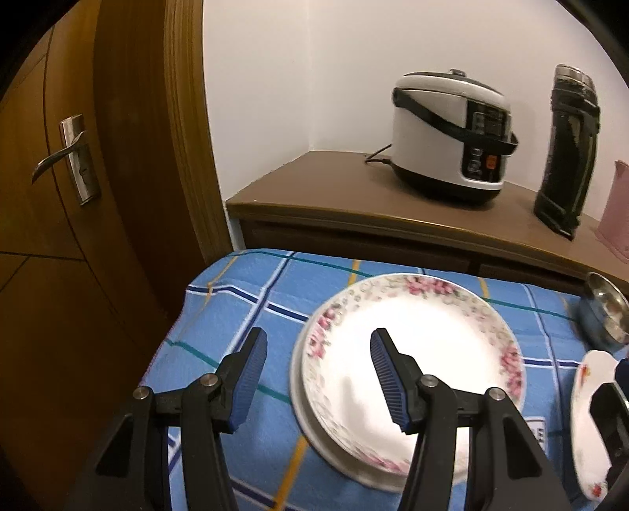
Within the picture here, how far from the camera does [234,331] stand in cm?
20.3

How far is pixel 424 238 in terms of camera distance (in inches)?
11.07

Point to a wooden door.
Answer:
(59, 236)

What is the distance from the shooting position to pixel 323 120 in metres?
0.575

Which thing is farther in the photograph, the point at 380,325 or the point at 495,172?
the point at 495,172

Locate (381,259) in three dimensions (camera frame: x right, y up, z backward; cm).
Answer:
(8.8, 1.4, -31.6)

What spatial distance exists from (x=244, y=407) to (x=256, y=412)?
0.300 feet

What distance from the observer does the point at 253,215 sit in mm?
342

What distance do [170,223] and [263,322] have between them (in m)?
0.210

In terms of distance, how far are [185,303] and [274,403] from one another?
0.178m

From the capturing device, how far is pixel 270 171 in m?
0.456

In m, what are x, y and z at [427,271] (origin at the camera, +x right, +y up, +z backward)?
(0.133, -0.002, -0.269)

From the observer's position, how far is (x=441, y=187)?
0.998 ft

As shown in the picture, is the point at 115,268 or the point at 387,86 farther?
the point at 387,86

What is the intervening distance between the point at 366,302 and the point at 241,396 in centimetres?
14.8

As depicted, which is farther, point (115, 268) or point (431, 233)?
point (115, 268)

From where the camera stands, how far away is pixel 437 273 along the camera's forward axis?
26.5 centimetres

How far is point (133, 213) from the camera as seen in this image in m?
0.309
